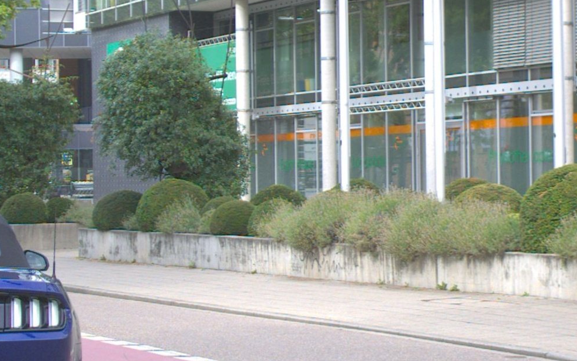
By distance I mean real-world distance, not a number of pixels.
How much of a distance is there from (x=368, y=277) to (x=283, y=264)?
3.27 m

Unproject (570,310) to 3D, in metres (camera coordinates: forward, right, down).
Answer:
(22.92, 3.23, 1.48)

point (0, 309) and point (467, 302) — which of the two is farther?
point (467, 302)

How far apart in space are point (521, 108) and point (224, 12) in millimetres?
15825

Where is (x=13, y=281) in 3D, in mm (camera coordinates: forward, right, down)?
(10691, -1470, 534)

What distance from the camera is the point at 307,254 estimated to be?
103ft

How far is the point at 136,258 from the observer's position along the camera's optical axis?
1544 inches

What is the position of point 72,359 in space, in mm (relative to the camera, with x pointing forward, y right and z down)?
(10334, -1117, 916)

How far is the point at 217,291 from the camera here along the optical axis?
29740 millimetres

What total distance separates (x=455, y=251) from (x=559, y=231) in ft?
7.55

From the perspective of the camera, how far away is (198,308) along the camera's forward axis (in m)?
27.2

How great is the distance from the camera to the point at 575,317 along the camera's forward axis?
22152mm

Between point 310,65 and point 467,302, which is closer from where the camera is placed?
point 467,302

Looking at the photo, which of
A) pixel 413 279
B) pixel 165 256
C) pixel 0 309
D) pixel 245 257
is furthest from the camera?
pixel 165 256

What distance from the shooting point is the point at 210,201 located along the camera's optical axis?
123 feet

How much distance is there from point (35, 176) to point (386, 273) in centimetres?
2142

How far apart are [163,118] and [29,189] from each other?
1106 centimetres

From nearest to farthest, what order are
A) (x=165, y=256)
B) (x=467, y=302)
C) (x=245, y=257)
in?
(x=467, y=302) < (x=245, y=257) < (x=165, y=256)

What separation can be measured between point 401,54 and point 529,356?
31.3 m

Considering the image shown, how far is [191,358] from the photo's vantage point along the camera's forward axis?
18.7 metres

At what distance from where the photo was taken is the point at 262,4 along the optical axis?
54750 millimetres

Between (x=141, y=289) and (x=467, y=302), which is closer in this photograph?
(x=467, y=302)

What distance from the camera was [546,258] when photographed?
2448 centimetres
